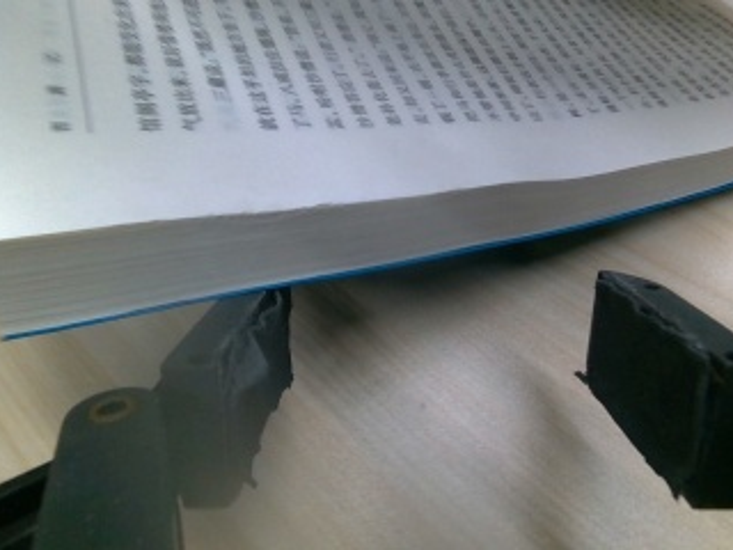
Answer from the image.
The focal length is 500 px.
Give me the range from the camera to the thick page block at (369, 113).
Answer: 10.8 cm.
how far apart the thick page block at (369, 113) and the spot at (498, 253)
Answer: 5.9 cm.
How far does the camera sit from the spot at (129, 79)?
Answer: 9.5 cm.
